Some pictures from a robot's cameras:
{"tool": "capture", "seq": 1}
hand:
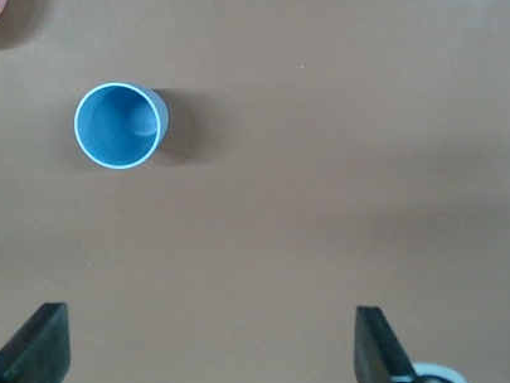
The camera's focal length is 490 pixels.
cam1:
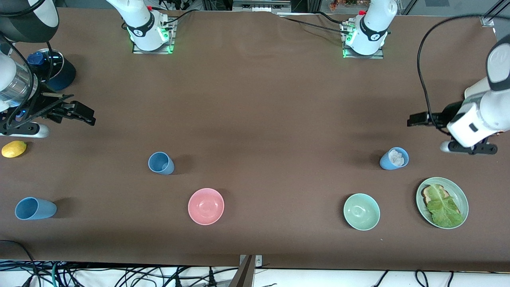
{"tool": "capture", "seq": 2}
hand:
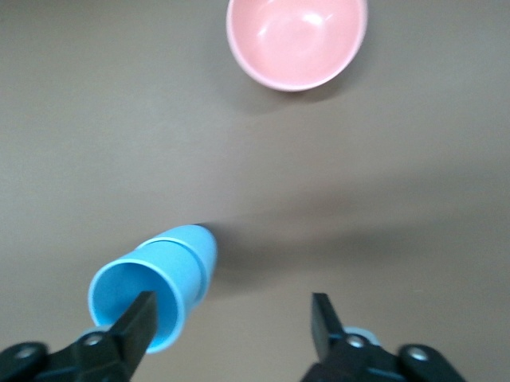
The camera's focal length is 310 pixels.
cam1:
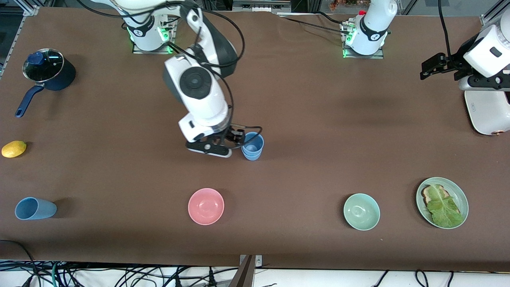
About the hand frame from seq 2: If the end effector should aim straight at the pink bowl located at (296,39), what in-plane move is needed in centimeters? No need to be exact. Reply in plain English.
Translate 6 cm right and 21 cm up.

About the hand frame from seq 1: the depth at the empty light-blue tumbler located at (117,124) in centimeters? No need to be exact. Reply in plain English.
53 cm.

